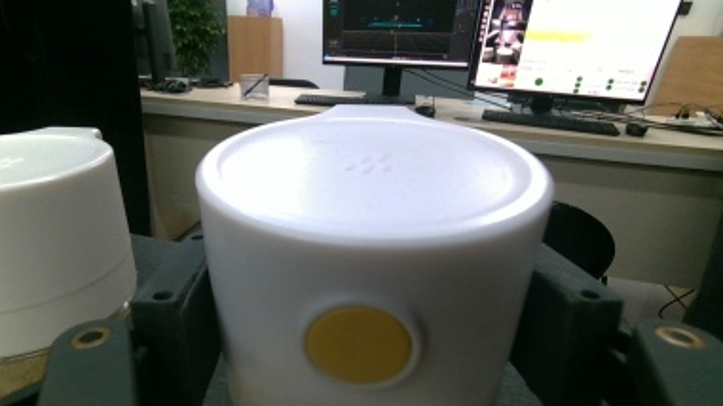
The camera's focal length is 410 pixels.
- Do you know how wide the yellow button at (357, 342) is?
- 15 millimetres.
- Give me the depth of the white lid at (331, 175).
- 68 millimetres.
